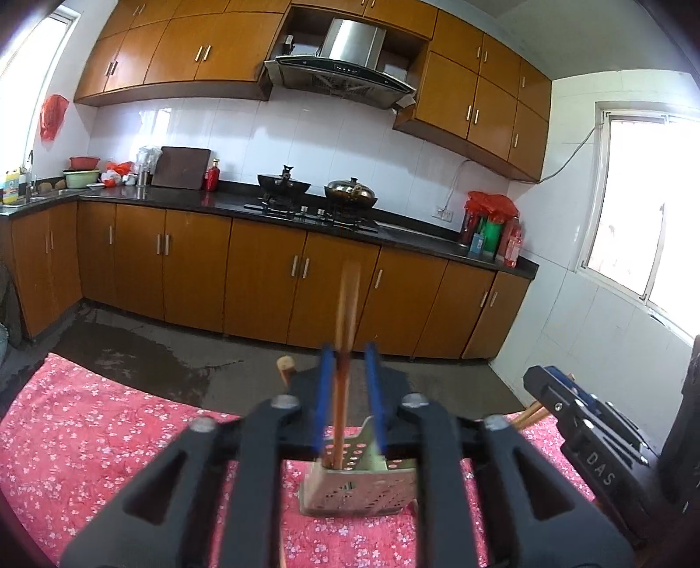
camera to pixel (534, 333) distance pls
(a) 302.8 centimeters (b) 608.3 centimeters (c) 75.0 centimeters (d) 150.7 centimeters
d
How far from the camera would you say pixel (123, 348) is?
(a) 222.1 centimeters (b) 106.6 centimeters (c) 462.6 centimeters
b
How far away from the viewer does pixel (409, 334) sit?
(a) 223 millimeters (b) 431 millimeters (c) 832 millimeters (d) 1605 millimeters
d
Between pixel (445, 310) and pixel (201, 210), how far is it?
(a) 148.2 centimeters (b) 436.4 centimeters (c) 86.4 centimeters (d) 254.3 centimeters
a
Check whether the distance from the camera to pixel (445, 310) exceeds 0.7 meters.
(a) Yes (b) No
a
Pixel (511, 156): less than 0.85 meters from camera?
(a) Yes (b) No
b
